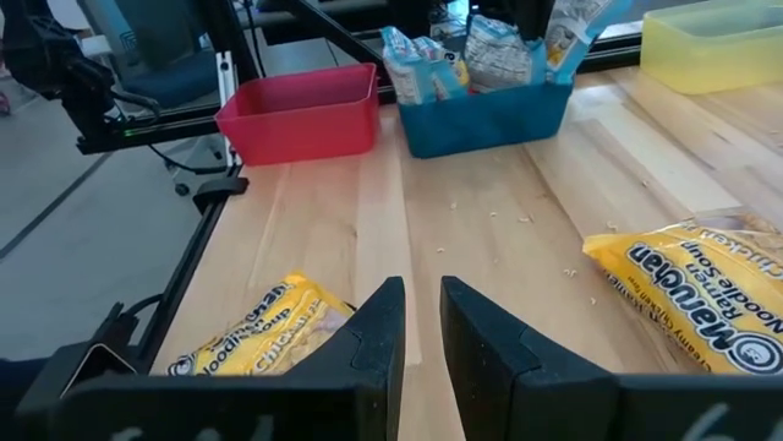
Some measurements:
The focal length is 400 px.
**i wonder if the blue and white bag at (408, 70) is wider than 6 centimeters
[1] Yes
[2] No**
2

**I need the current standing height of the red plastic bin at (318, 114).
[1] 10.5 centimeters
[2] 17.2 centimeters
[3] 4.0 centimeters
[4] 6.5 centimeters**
4

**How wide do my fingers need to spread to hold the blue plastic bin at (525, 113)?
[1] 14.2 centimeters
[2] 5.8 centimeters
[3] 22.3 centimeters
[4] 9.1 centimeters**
2

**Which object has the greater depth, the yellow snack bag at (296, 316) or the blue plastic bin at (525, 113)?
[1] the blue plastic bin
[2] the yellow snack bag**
1

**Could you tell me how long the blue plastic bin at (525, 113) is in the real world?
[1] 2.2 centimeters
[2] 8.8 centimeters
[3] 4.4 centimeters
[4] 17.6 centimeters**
4

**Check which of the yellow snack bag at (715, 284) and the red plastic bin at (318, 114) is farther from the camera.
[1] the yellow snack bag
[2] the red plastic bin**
2

